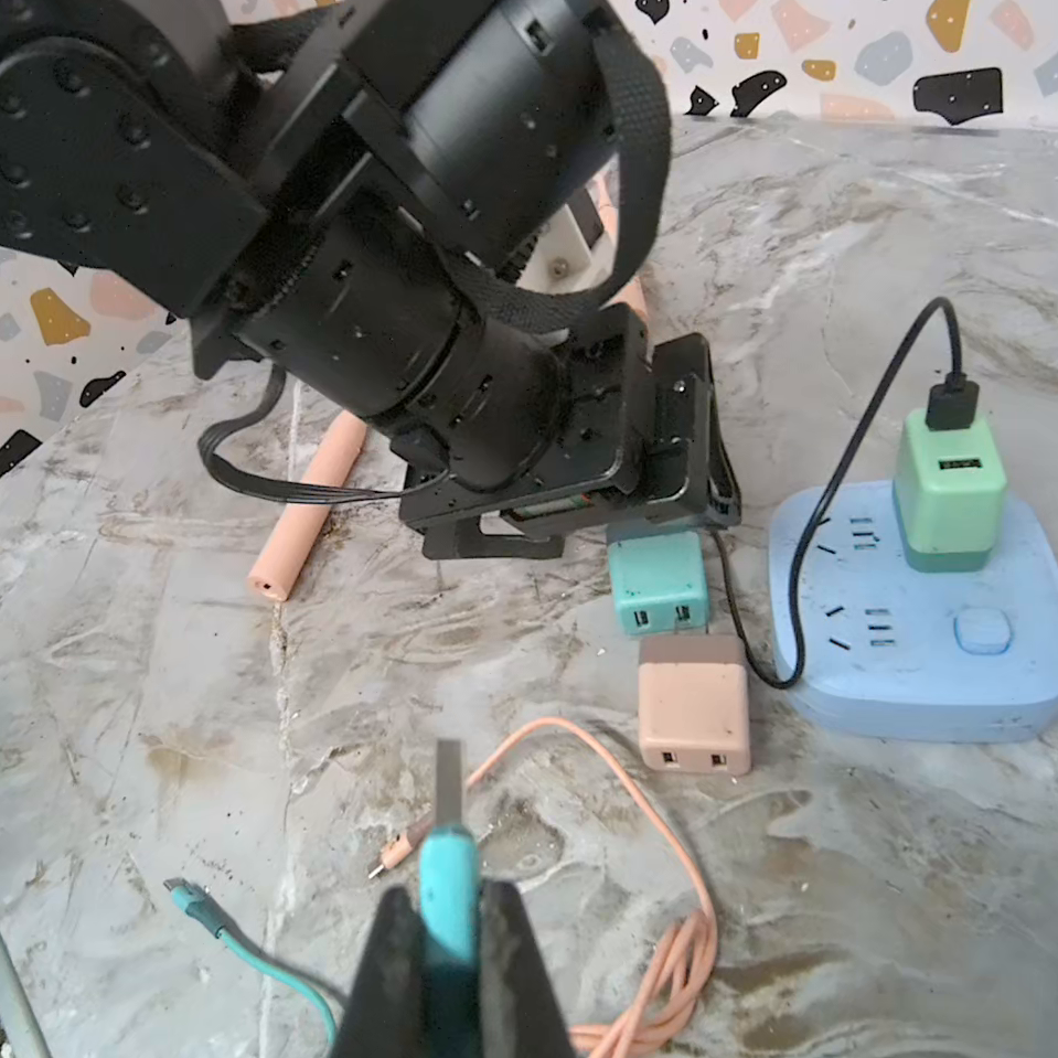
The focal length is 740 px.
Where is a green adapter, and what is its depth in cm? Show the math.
Position in the image: (949, 471)
Edges: (949, 428), (949, 570)
Size in pixels = 570 - 428 = 142 px
True size ≈ 5.0 cm
Depth = focal length × true size / size in pixels = 740 × 5.0 / 142 = 26.1 cm
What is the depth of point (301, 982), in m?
0.288
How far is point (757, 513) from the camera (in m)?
0.360
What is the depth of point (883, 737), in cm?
27.8
